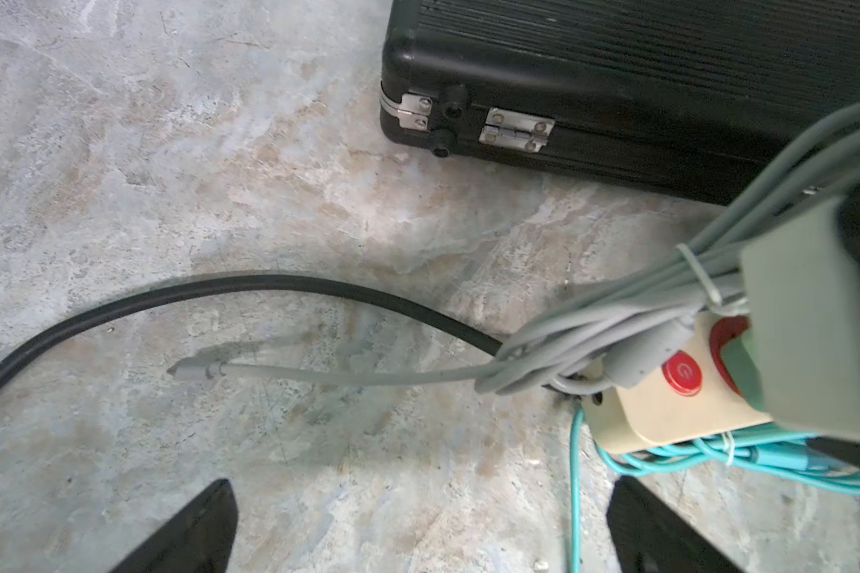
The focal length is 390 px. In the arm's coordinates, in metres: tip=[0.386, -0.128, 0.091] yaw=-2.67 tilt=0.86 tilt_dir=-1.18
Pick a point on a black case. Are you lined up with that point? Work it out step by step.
Black case: at (656, 37)
Spot straight below the gripper: (405, 466)
Error right in the picture ≈ 0.115 m
Error up in the picture ≈ 0.178 m
Picture right, in the arm's axes = (cos(yaw), sin(yaw)) = (cos(-2.67), sin(-2.67)) = (-0.891, -0.454)
Picture up, in the arm's axes = (-sin(yaw), cos(yaw)) = (0.454, -0.891)
Move = error right * picture right + error up * picture up = 0.115 * (-0.891, -0.454) + 0.178 * (0.454, -0.891) = (-0.022, -0.211) m
New position = tip + move = (0.386, -0.128) + (-0.022, -0.211) = (0.364, -0.339) m
Distance to move = sqrt((-0.022)^2 + (-0.211)^2) = 0.212 m
Lined up (within 0.02 m)? 0.212 >= 0.02, so no
